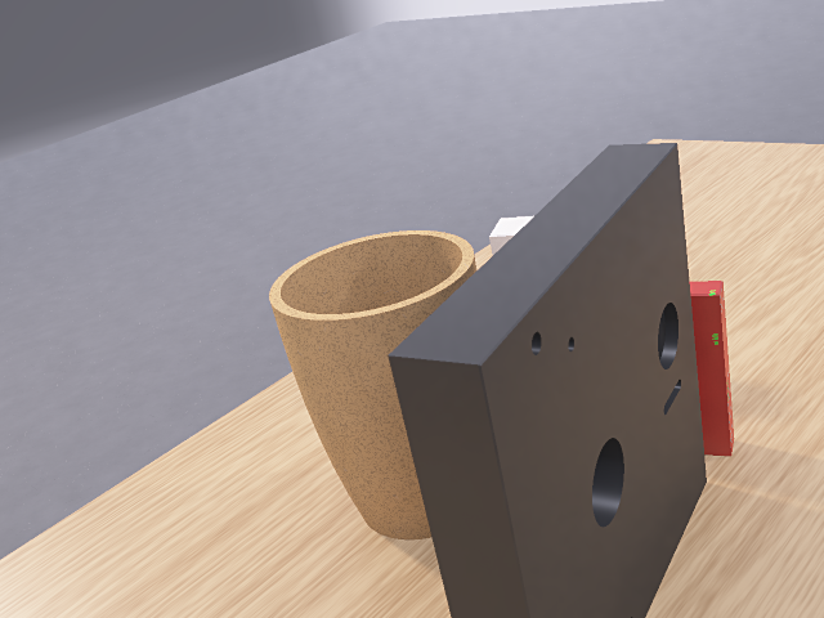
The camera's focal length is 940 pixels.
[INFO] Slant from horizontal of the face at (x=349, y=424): 86 deg
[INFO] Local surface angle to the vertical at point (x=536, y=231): 90 deg
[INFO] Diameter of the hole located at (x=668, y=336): 1.0 in
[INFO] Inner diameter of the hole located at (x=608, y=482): 1.2 in
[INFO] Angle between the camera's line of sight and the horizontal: 24 deg
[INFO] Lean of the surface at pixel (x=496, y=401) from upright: 0 deg
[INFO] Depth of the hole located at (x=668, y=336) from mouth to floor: 0.2 in
